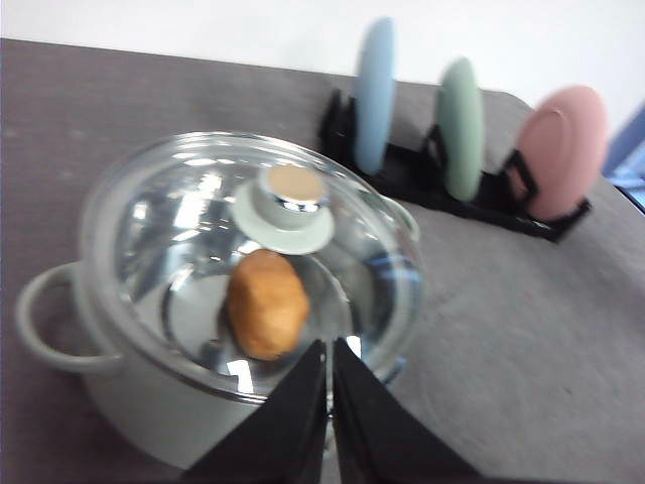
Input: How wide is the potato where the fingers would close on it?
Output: 2.4 inches
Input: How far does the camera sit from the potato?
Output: 13.4 inches
